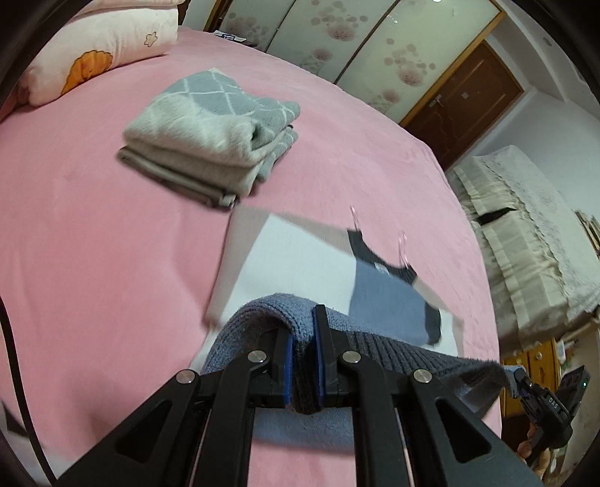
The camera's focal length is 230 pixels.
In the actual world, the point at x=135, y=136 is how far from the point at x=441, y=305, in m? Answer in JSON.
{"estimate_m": 0.627}
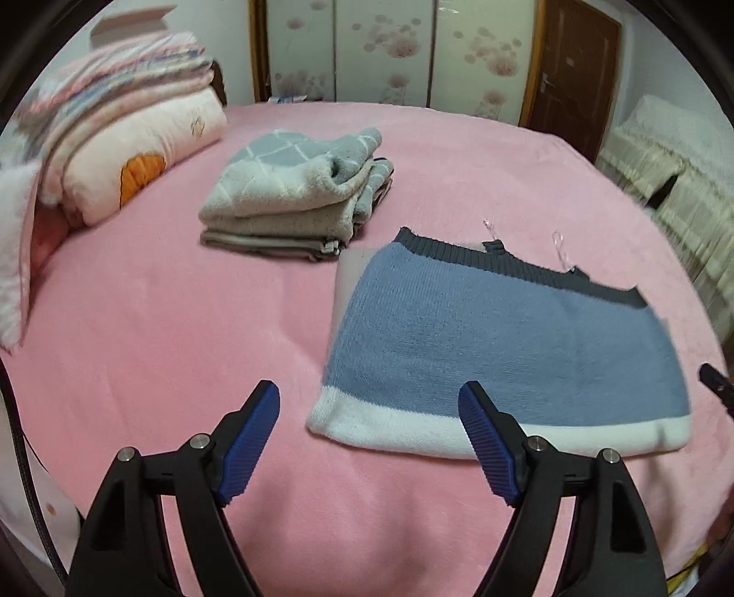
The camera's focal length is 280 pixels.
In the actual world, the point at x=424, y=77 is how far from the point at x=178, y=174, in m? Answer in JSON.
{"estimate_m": 1.796}
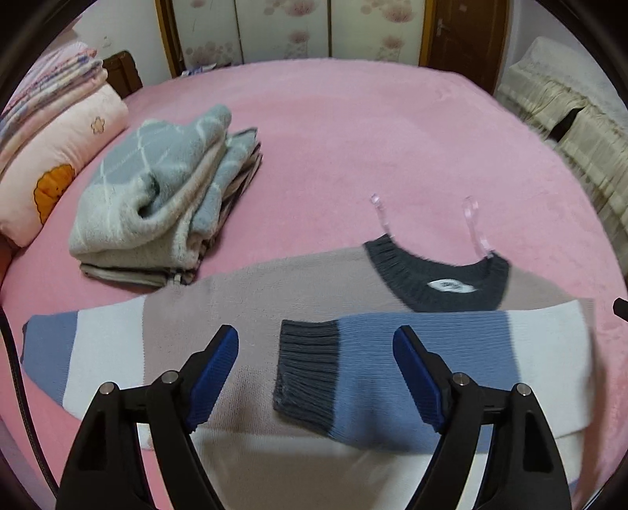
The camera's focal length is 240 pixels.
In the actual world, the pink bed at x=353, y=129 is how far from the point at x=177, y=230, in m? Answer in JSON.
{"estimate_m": 0.343}
